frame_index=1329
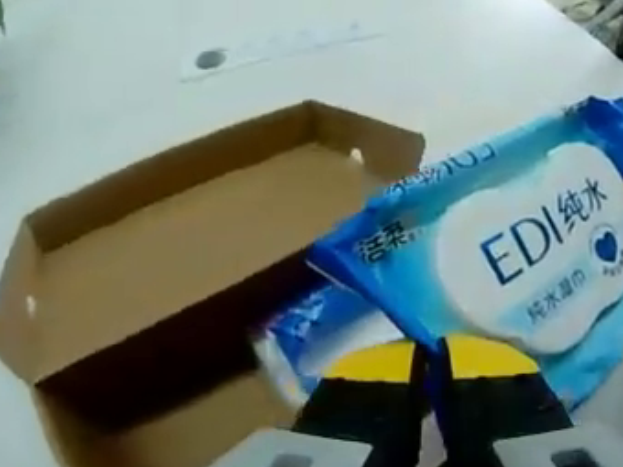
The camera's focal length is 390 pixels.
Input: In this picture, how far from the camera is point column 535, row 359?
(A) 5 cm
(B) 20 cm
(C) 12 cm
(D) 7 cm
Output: (C)
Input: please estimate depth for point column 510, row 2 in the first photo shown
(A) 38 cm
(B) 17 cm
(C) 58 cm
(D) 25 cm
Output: (C)
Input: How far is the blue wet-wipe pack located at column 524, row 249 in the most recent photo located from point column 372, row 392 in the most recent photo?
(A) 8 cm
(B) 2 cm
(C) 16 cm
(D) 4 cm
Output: (A)
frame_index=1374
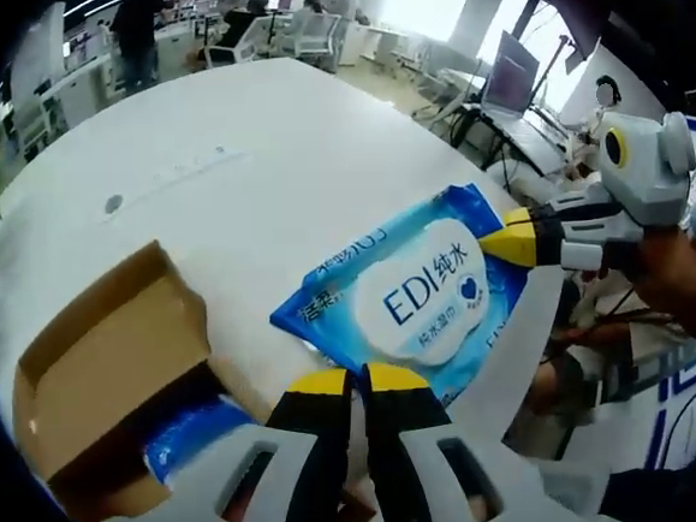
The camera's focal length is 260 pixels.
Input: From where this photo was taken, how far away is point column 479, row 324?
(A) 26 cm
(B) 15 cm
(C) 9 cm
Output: (B)
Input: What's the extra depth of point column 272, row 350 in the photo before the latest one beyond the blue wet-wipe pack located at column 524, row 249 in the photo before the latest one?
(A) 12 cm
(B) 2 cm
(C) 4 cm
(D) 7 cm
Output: (A)
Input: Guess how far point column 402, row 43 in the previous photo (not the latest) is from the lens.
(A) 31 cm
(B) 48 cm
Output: (B)
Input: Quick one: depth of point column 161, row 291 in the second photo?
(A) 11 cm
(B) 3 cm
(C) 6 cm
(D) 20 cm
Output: (D)
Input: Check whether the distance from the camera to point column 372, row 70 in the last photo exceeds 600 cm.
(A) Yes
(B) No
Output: (B)
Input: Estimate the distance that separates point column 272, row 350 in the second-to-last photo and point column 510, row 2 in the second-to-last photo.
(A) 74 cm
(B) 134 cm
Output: (A)
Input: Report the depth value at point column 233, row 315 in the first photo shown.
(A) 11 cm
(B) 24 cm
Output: (B)
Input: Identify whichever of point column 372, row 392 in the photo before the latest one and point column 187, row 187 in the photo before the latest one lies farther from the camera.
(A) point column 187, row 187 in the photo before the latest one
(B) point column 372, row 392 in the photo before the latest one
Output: (A)
